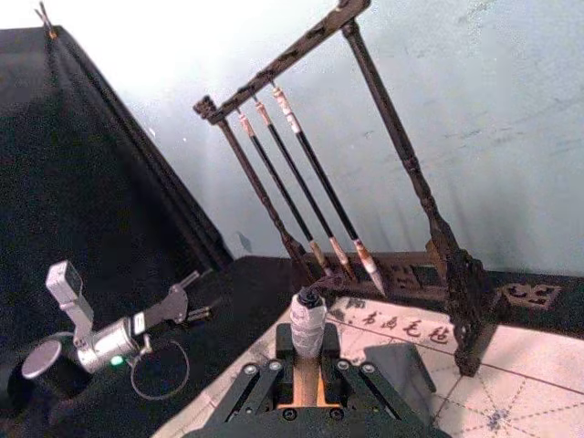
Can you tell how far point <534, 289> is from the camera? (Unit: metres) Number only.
0.382
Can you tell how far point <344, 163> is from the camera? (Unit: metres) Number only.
0.545
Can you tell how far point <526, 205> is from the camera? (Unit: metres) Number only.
0.379
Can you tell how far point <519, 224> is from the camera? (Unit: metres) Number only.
0.395
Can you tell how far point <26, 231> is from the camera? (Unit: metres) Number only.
0.907
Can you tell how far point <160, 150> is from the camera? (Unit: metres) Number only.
1.082
